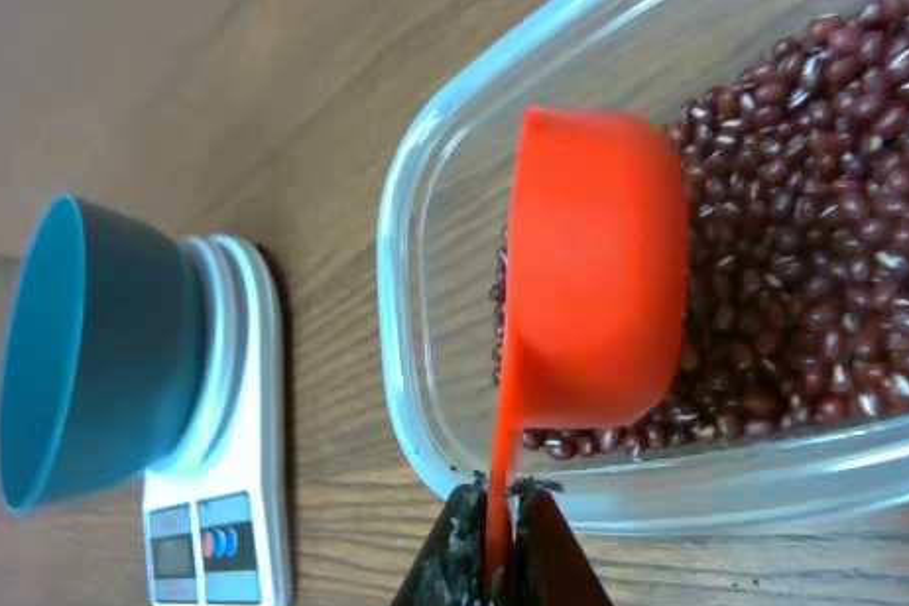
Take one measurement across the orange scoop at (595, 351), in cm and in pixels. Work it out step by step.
Real size ≈ 2.8 cm
Edge pixels: (504, 345), (676, 358)
Size in pixels = √((676 − 504)² + (358 − 345)²) = 172 px
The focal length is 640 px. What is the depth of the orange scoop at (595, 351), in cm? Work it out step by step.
Distance from the camera = focal length × real size ÷ size in pixels = 640 × 2.8 ÷ 172 = 10.4 cm
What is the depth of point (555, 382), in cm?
10.1
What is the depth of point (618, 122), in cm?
10.9
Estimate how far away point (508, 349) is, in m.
0.097
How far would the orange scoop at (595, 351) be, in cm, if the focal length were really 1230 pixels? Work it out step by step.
Distance from the camera = focal length × real size ÷ size in pixels = 1230 × 2.8 ÷ 172 = 20.0 cm
